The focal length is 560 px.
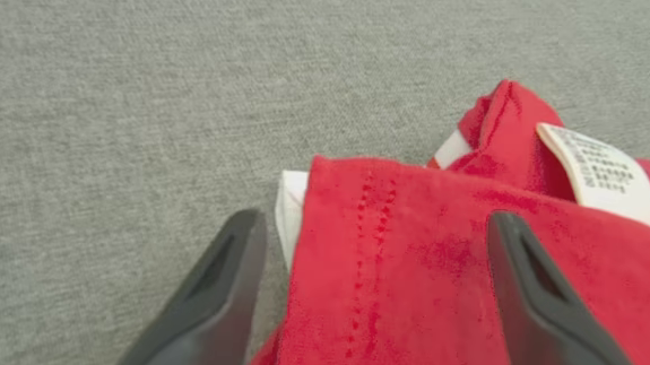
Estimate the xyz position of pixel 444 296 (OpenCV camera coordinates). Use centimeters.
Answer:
(2.3, 2.1, 10.3)

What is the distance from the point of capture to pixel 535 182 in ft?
0.413

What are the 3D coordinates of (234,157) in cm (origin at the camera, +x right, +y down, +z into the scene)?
(-2.3, -0.7, 14.6)

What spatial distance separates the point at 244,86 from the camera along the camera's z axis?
163 millimetres

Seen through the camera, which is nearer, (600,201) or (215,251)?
(215,251)

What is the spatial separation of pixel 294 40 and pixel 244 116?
4.2 cm

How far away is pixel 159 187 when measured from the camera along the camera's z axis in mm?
135

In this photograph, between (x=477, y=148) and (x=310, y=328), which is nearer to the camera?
(x=310, y=328)

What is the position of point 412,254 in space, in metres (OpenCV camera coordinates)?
(0.017, 0.014, 0.105)

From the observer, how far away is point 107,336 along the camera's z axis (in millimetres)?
112

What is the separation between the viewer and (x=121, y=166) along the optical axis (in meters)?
0.135

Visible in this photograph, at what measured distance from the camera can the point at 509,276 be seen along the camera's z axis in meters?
0.088

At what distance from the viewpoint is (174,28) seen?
6.76 inches

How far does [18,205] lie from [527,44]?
192 mm

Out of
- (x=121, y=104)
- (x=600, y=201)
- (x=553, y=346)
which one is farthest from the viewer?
(x=121, y=104)

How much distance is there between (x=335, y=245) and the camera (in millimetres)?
102

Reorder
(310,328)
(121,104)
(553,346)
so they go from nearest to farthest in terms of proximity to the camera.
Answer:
(553,346)
(310,328)
(121,104)

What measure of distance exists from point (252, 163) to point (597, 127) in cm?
13.3

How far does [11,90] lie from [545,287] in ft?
0.431

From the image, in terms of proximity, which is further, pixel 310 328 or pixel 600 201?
pixel 600 201

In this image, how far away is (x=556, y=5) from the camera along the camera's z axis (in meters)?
0.261

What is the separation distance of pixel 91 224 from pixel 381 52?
113 mm

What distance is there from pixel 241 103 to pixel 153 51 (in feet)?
0.099
